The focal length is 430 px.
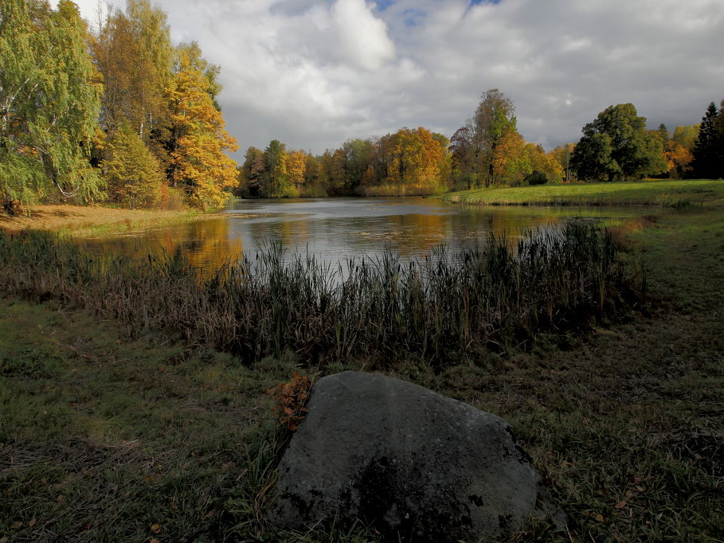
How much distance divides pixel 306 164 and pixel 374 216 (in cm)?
5380

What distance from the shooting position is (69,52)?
61.6 ft

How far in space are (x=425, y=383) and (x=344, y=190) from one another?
239 ft

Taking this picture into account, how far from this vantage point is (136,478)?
9.07ft

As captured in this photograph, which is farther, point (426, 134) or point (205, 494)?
point (426, 134)

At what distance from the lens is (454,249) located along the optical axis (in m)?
13.1

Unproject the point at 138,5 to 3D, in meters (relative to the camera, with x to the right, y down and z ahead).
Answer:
(-16.19, -19.37, 31.28)

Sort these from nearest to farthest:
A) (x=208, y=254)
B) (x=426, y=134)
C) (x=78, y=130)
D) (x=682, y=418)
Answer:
(x=682, y=418) < (x=208, y=254) < (x=78, y=130) < (x=426, y=134)

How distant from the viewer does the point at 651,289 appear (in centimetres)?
713

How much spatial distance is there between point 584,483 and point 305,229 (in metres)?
20.1

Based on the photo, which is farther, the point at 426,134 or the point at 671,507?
the point at 426,134

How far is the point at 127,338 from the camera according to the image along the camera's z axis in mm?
6318

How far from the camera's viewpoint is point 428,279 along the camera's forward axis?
6272mm

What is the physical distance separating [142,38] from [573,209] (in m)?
31.5

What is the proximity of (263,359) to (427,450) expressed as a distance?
3.58 metres

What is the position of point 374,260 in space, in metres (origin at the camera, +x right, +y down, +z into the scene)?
(0.36, -0.30, 11.60)

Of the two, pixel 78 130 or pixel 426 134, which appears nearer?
pixel 78 130

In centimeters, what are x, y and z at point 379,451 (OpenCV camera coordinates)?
(10, 97, 235)

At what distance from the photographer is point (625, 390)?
4039 millimetres

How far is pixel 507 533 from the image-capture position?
209 cm

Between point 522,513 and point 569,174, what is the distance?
72267 mm

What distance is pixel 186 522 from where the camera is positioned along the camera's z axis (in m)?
2.36

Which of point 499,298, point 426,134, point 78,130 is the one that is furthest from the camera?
point 426,134
